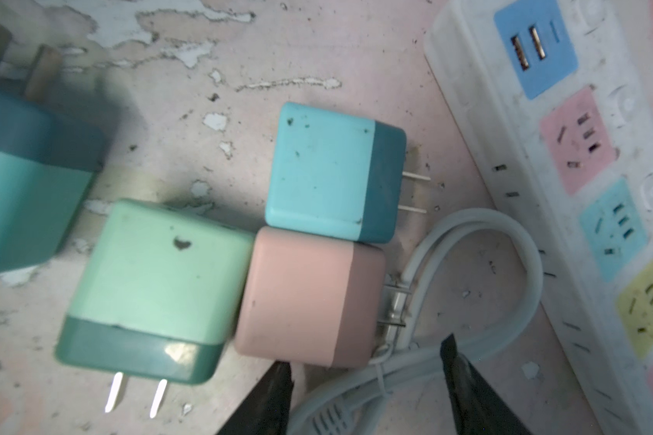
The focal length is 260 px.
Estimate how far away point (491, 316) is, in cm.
13.7
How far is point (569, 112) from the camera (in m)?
0.11
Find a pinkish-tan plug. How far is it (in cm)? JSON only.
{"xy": [311, 295], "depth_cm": 8.8}
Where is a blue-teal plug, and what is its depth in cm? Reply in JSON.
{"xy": [334, 170], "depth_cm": 9.0}
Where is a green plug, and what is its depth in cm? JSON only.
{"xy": [157, 282], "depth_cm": 7.6}
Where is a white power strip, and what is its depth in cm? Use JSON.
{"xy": [591, 218], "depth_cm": 11.6}
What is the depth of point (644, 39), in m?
0.17
